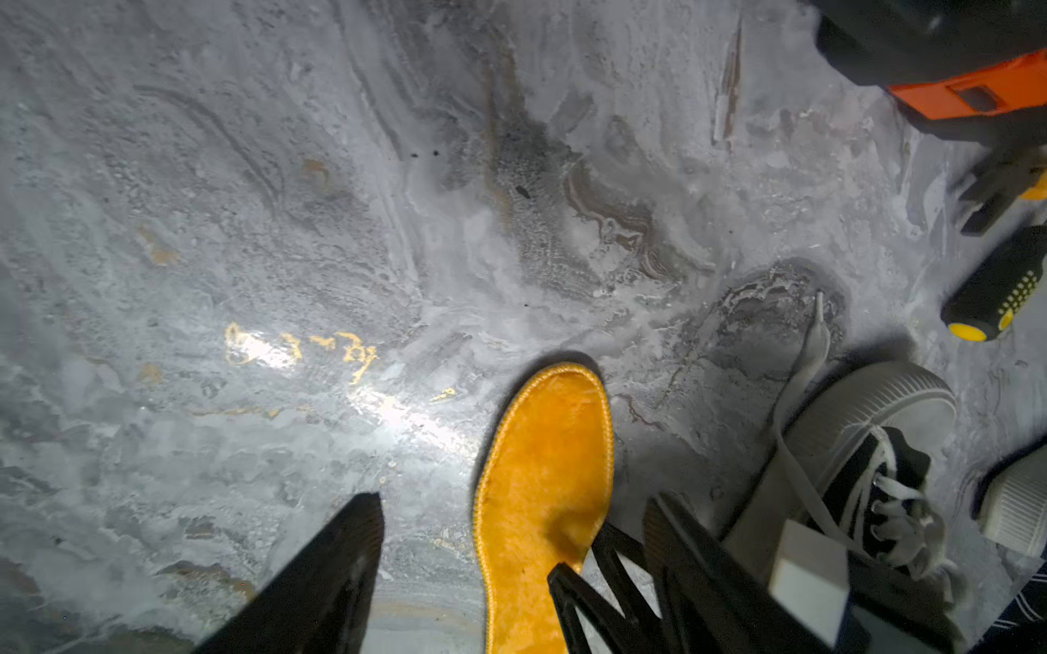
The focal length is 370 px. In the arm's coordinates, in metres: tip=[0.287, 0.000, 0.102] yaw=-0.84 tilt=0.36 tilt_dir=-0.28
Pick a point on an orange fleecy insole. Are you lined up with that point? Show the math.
Orange fleecy insole: pixel (543, 491)
Going straight down, the gripper lands at: (459, 368)
Offset right in the image ≈ 0.043 m
Offset up in the image ≈ -0.075 m
Image right, in the arm's axes = (cos(yaw), sin(yaw)) = (cos(-0.84), sin(-0.84)) = (0.667, -0.745)
Image up, in the arm's axes = (-sin(yaw), cos(yaw)) = (0.745, 0.667)
Move = offset right × image right + offset up × image up = 0.043 × (0.667, -0.745) + (-0.075) × (0.745, 0.667) = (-0.027, -0.082) m
New position = tip + move = (0.287, 0.000) + (-0.027, -0.082) = (0.260, -0.082) m
Distance to move = √((-0.027)² + (-0.082)²) = 0.086 m
Lined up (within 0.02 m)? 0.086 ≥ 0.02, so no
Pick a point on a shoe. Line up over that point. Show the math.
Shoe: pixel (841, 480)
Going straight down, the gripper lands at: (459, 368)
Offset right in the image ≈ 0.234 m
Offset up in the image ≈ -0.090 m
Image right, in the arm's axes = (cos(yaw), sin(yaw)) = (cos(-0.84), sin(-0.84)) = (0.667, -0.745)
Image up, in the arm's axes = (-sin(yaw), cos(yaw)) = (0.745, 0.667)
Move = offset right × image right + offset up × image up = 0.234 × (0.667, -0.745) + (-0.090) × (0.745, 0.667) = (0.089, -0.234) m
New position = tip + move = (0.287, 0.000) + (0.089, -0.234) = (0.376, -0.234) m
Distance to move = √(0.089² + (-0.234)²) = 0.250 m
Already lined up (within 0.02 m)? 0.250 ≥ 0.02, so no
